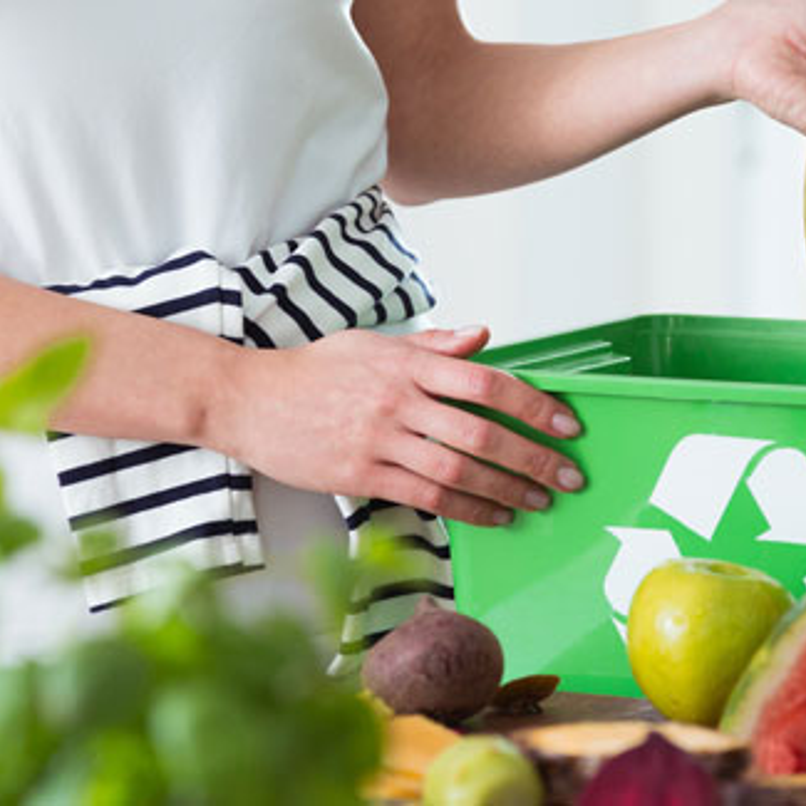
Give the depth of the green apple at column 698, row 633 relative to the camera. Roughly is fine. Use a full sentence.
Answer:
The estimated depth of the green apple at column 698, row 633 from the camera is 1.4 metres.
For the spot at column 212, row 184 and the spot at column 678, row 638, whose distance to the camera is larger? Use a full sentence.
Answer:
Depth comparison of the spot at column 212, row 184 and the spot at column 678, row 638: the farther is the spot at column 212, row 184.
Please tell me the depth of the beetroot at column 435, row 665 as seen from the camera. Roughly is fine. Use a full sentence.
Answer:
The depth of the beetroot at column 435, row 665 is 1.4 metres.
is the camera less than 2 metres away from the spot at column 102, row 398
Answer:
yes
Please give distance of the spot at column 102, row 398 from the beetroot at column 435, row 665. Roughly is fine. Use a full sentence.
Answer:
The distance from the spot at column 102, row 398 to the beetroot at column 435, row 665 is 0.3 metres.
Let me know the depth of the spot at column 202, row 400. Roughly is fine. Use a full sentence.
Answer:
In camera coordinates, the spot at column 202, row 400 has a depth of 1.6 metres.
